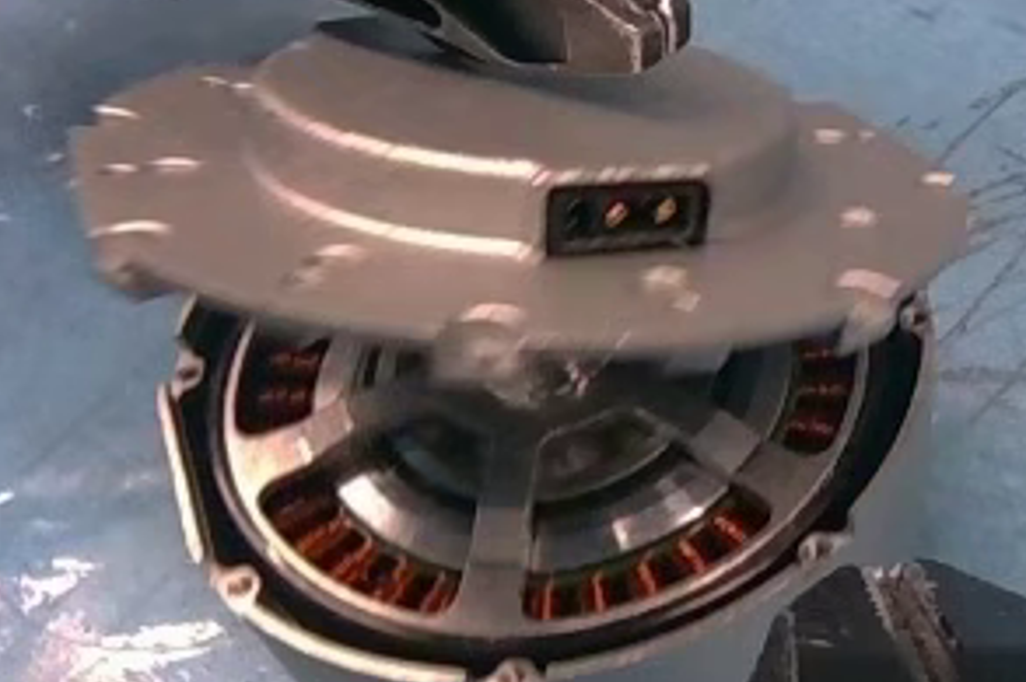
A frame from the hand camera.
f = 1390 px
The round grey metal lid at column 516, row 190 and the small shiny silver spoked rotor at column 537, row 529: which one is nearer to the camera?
the round grey metal lid
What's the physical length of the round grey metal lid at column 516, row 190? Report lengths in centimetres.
8.2 centimetres
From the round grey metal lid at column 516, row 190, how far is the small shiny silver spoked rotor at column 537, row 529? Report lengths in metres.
0.044 metres
